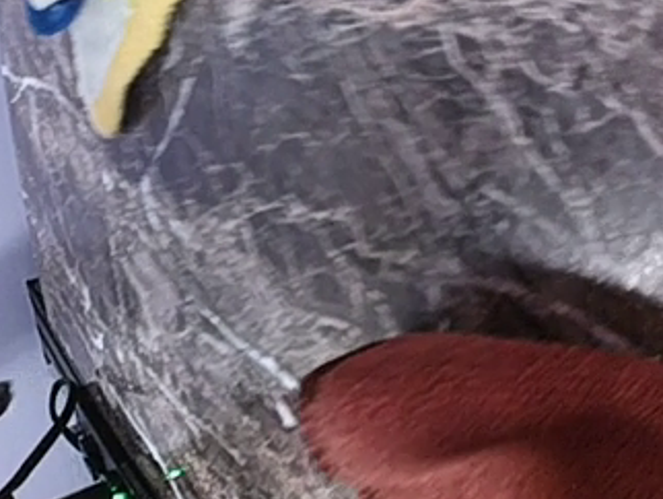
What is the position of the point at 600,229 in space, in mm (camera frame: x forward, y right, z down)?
(92, 37, -3)

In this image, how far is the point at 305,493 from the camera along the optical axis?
201 mm

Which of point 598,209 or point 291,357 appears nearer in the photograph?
point 598,209

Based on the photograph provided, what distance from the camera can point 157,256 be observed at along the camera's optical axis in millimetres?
240

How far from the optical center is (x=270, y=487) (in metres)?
0.222

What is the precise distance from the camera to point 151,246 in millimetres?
241

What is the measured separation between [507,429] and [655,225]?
3.3 centimetres

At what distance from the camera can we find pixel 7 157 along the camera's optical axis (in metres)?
0.471

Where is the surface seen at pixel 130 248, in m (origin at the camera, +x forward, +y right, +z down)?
(0.264, -0.077, 0.000)

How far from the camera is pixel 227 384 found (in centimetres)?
22.2

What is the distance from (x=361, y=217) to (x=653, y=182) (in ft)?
0.211

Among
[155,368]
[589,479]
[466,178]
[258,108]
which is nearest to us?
[589,479]

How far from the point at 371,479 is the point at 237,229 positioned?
0.302 ft

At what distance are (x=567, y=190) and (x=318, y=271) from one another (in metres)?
0.071

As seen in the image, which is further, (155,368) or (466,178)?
(155,368)

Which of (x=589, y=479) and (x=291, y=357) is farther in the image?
(x=291, y=357)

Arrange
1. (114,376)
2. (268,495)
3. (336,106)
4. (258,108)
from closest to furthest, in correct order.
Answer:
(336,106) < (258,108) < (268,495) < (114,376)

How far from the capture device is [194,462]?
0.285m

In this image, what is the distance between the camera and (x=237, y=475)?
0.245 m

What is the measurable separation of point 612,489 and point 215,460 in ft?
0.671

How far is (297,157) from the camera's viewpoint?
14.8 cm

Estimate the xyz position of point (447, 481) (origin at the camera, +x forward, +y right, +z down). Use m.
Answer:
(0.097, 0.017, 0.033)

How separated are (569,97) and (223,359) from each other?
0.513ft
